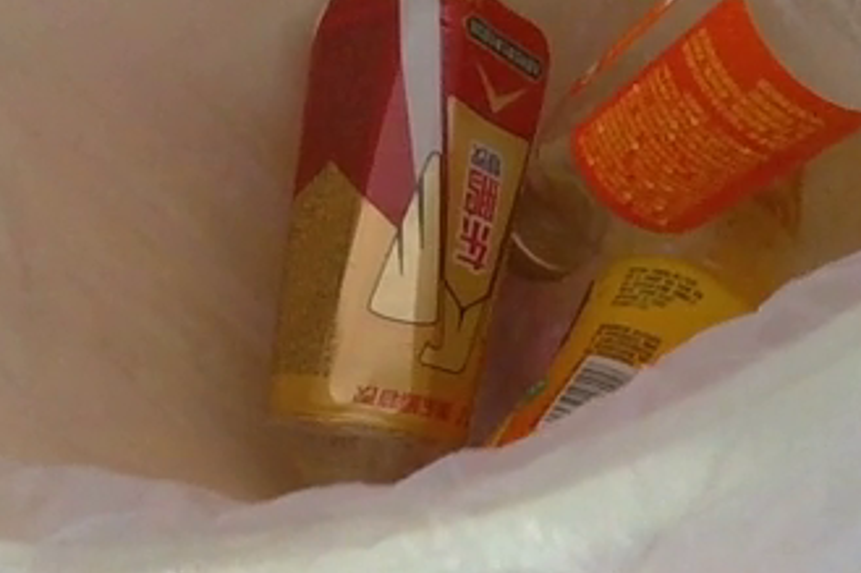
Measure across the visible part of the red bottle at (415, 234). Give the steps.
Real size ~ 6.6 cm
Endpoints: (291, 218), (504, 246)
Size in pixels = sqrt((504 - 291)**2 + (246 - 218)**2) = 215 px
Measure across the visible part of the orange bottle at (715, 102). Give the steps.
Real size ~ 5.3 cm
Endpoints: (656, 9), (768, 184)
Size in pixels = sqrt((768 - 656)**2 + (184 - 9)**2) = 208 px
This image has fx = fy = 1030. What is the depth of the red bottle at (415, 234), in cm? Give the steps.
Depth = focal length * real size / size in pixels = 1030 * 6.6 / 215 = 31.6 cm
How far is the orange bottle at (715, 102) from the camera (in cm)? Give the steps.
Depth = focal length * real size / size in pixels = 1030 * 5.3 / 208 = 26.2 cm
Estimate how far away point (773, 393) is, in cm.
8.1
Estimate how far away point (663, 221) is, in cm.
29.5
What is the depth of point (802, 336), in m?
0.080
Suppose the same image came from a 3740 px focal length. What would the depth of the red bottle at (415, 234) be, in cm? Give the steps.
Depth = focal length * real size / size in pixels = 3740 * 6.6 / 215 = 114.8 cm
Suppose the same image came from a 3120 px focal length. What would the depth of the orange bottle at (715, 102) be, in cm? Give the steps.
Depth = focal length * real size / size in pixels = 3120 * 5.3 / 208 = 79.5 cm
